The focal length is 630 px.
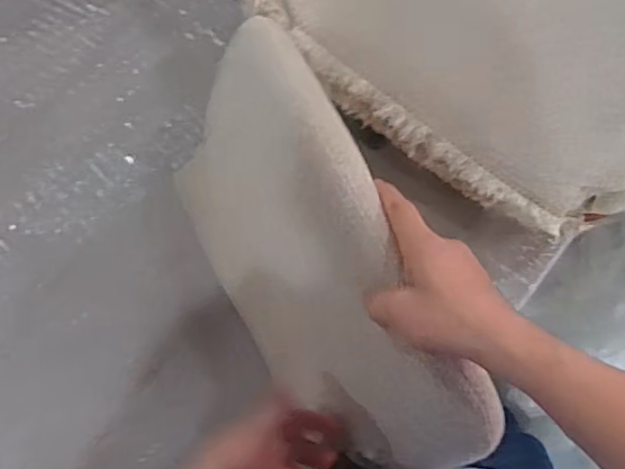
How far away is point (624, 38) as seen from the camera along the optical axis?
56.8cm

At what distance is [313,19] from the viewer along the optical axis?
2.069ft

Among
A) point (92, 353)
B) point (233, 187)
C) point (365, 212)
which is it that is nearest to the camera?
point (365, 212)

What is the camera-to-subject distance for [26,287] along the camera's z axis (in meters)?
0.75

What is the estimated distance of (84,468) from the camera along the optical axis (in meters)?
0.69

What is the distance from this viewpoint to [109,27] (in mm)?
794

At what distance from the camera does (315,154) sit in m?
0.51

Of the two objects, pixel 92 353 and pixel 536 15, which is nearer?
pixel 536 15

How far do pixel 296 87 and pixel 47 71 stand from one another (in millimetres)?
397

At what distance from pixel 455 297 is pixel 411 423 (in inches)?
6.31

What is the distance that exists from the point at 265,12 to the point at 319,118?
16.2 cm

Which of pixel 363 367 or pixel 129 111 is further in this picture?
pixel 129 111

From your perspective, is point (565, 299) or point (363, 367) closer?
point (363, 367)

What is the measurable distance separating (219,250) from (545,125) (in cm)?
36.3

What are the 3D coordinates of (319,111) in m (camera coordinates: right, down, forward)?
(0.008, -0.102, 0.529)

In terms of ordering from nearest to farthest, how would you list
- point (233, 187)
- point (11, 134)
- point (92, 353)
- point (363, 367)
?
point (363, 367) → point (233, 187) → point (92, 353) → point (11, 134)

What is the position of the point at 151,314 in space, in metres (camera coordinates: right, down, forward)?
(-0.168, 0.086, 0.717)

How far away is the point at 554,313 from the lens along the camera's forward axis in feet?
2.79

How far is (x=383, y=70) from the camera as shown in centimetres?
63.1

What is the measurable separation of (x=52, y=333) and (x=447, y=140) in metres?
0.47

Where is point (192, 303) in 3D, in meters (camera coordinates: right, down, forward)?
(-0.124, 0.074, 0.706)

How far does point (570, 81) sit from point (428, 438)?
363 mm

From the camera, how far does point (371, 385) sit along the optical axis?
1.827 ft
